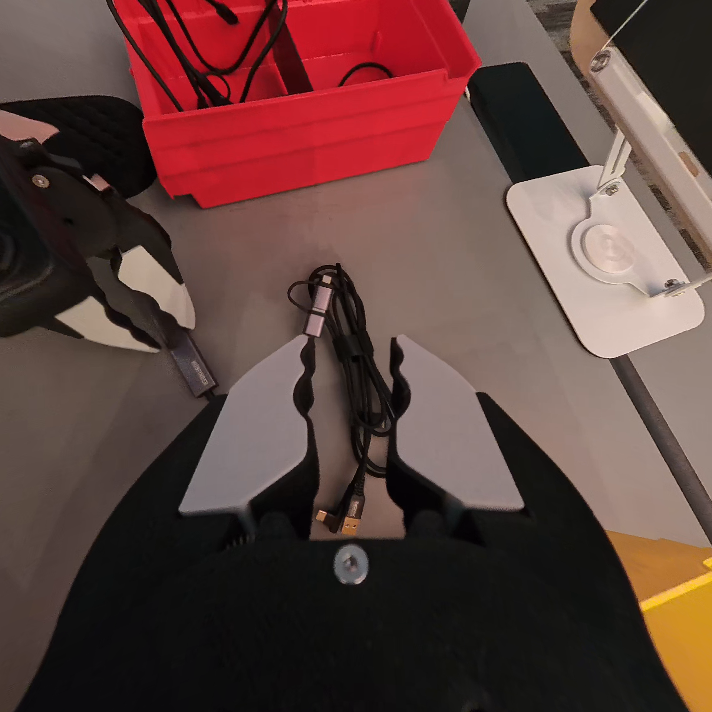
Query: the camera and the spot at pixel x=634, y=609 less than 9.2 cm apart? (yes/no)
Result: Yes
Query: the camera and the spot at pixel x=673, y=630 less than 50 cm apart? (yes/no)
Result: Yes
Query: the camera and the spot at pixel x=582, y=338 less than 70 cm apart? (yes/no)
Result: Yes
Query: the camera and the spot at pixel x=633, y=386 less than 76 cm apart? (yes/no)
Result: Yes
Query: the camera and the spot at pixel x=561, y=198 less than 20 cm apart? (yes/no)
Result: No
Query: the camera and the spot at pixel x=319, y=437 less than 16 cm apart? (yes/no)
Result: No
